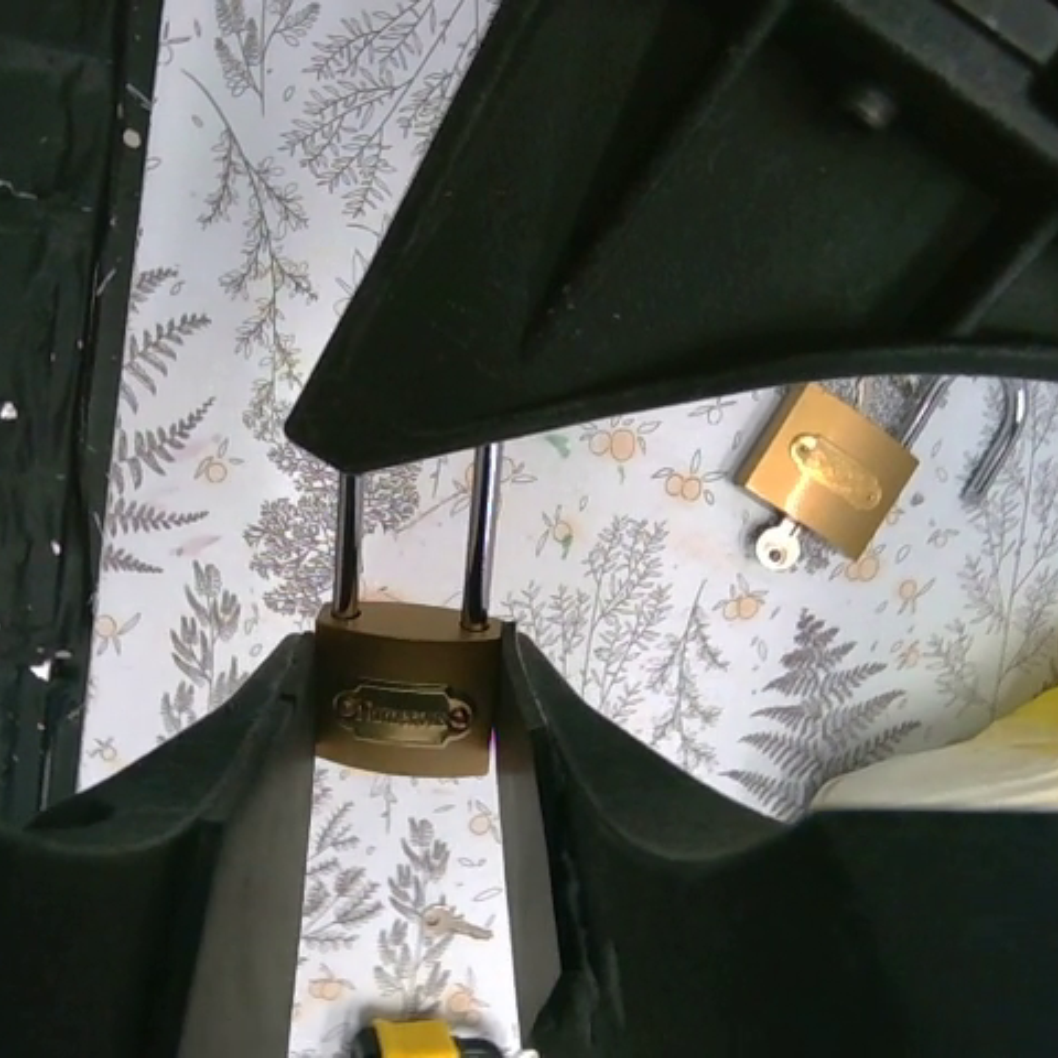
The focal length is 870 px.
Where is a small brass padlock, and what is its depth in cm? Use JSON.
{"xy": [404, 671], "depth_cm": 13.6}
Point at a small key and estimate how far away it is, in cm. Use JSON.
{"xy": [439, 920], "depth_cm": 38.1}
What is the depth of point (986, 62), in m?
0.079
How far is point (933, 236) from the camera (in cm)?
9.6
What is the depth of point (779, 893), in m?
0.041
